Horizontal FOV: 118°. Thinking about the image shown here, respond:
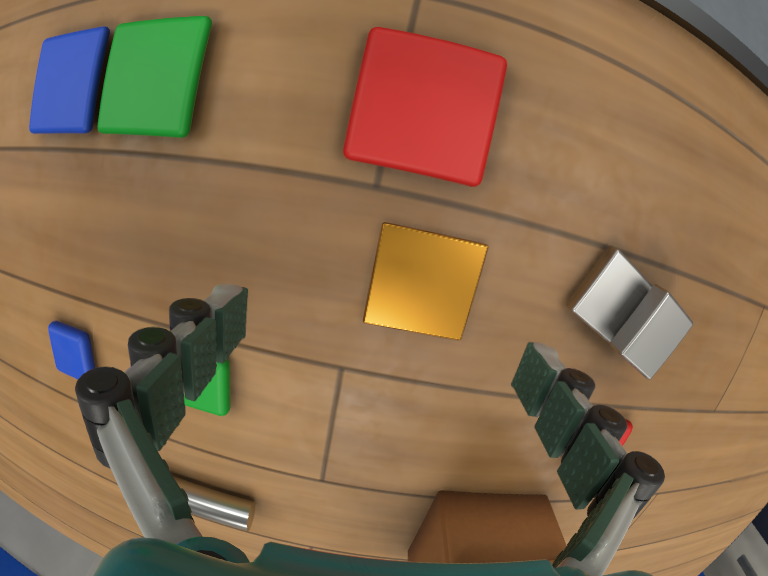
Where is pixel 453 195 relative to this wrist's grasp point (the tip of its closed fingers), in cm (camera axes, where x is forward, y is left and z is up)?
(9.2, -4.5, 8.3)

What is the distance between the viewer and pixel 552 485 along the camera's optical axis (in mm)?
335

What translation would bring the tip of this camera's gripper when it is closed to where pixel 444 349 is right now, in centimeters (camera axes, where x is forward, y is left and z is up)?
(13.0, -4.5, -2.6)

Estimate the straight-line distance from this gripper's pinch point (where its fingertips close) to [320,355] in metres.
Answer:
0.147

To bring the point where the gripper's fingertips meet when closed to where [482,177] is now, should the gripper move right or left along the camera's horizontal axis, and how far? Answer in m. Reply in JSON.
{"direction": "right", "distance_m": 0.060}

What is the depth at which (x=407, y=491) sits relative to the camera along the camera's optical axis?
0.335 m

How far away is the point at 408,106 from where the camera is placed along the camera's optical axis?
205 millimetres

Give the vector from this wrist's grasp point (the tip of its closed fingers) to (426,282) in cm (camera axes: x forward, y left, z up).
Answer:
(10.9, -2.8, 2.5)

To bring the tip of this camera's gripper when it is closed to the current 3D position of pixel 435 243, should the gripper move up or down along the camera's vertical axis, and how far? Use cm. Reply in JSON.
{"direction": "up", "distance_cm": 5.1}

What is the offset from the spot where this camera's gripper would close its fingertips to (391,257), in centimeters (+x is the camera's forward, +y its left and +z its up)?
(10.3, -0.4, 4.2)

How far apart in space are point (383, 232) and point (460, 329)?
0.298 ft

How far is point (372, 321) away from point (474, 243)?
3.58 inches

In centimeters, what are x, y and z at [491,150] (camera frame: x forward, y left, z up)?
(22.9, -7.2, 9.2)

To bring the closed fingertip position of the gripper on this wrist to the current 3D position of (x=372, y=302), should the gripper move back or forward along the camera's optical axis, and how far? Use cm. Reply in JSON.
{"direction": "forward", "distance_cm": 11.4}

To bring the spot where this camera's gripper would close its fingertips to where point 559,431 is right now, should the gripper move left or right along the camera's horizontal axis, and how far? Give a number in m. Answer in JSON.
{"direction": "right", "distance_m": 0.058}

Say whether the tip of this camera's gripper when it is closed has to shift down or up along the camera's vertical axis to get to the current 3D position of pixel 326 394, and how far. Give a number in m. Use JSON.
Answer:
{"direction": "down", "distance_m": 0.066}

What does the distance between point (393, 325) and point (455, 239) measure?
0.076 m

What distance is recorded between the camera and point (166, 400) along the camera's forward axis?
3.24 inches

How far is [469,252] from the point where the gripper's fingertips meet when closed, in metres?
0.124

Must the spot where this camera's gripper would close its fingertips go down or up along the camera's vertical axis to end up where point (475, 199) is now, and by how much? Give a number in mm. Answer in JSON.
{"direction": "up", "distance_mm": 81}
